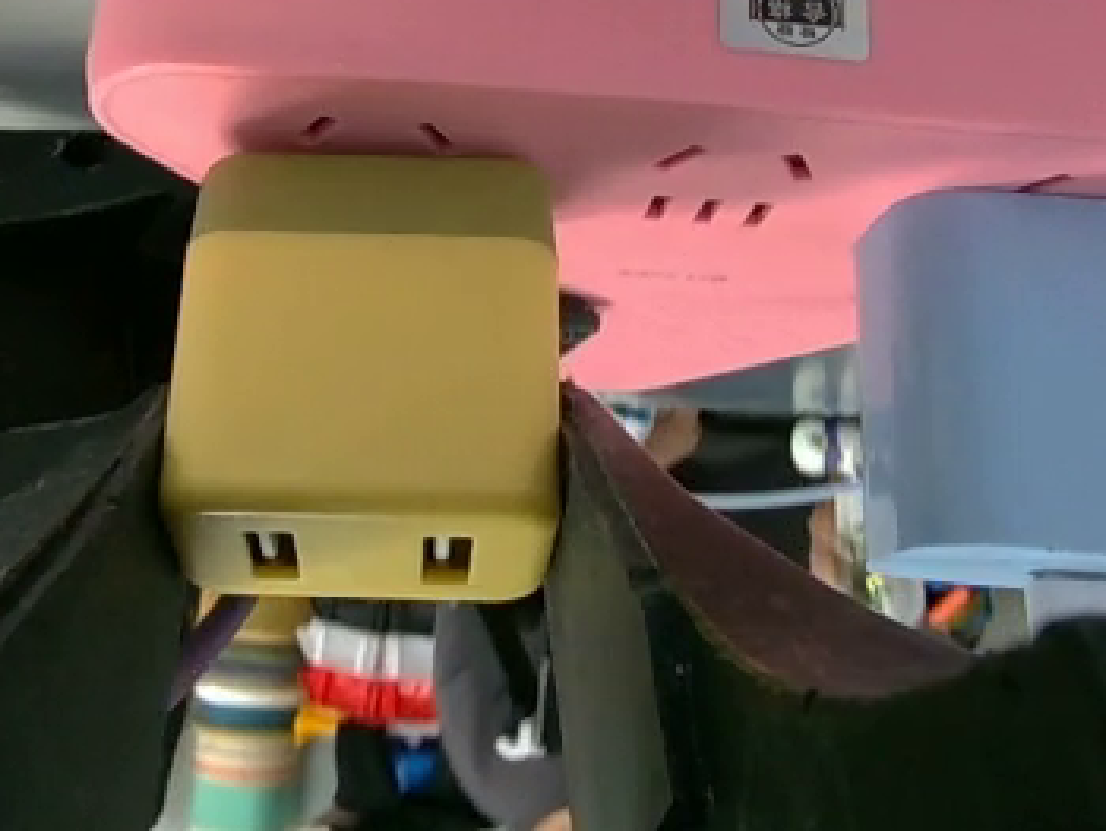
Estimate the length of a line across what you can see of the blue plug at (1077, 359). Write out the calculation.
Real size: about 4.4 cm
Endpoints: (1077, 197), (1077, 576)
Size in pixels = 576 - 197 = 379 px
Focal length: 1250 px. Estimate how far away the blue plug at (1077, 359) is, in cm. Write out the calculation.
Depth = focal length * real size / size in pixels = 1250 * 4.4 / 379 = 14.5 cm
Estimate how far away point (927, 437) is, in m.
0.145
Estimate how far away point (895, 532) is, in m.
0.147
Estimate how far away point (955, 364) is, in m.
0.143
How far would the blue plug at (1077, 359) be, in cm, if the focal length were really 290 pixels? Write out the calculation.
Depth = focal length * real size / size in pixels = 290 * 4.4 / 379 = 3.4 cm
